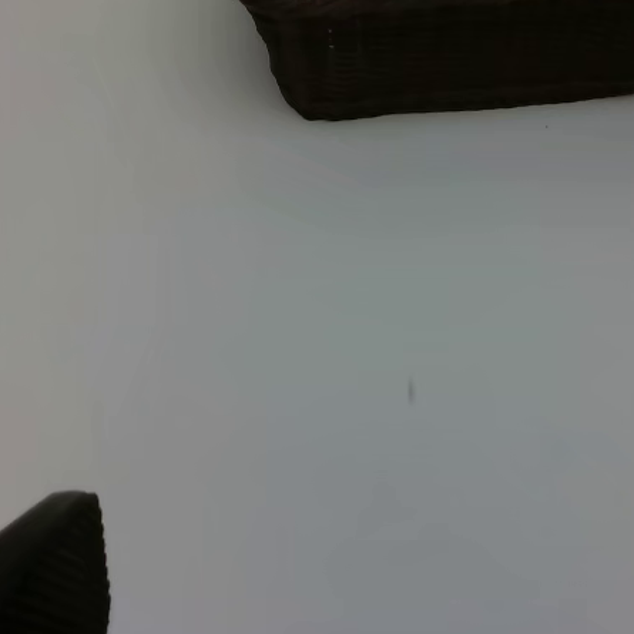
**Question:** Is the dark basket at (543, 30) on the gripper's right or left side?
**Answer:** right

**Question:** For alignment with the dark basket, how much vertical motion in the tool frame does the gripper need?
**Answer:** up: 2.9 cm

